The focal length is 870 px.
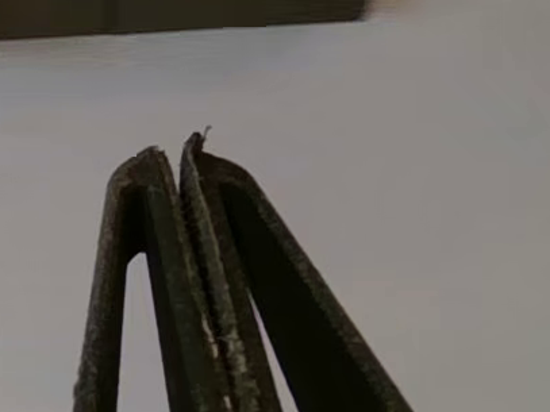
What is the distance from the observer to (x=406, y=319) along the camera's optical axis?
1.036 ft

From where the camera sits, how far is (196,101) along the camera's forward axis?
0.708 feet

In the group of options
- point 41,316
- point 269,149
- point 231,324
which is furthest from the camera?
point 41,316

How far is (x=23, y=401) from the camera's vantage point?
0.318 meters

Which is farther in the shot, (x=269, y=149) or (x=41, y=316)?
(x=41, y=316)

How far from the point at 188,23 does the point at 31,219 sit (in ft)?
0.286

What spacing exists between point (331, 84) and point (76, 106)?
2.45 inches

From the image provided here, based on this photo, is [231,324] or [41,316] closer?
[231,324]

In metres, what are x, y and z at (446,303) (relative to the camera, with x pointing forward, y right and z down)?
(0.311, 0.054, 0.033)

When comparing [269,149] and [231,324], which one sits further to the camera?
[269,149]

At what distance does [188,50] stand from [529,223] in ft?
0.428

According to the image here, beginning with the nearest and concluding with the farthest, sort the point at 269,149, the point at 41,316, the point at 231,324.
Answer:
the point at 231,324 < the point at 269,149 < the point at 41,316

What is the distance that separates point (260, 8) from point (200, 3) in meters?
0.013

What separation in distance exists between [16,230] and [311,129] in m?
0.087

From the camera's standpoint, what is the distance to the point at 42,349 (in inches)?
11.54

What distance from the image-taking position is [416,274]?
11.60 inches

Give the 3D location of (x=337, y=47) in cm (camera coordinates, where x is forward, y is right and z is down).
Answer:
(21.3, 1.3, -3.7)

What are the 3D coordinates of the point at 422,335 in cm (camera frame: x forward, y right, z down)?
(32.6, 4.9, 4.6)

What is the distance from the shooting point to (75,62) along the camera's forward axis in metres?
0.199

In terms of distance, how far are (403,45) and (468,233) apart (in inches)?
3.30

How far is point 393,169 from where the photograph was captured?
0.252 m

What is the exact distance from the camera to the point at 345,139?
0.782 ft

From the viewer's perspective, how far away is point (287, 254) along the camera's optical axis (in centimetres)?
11.3
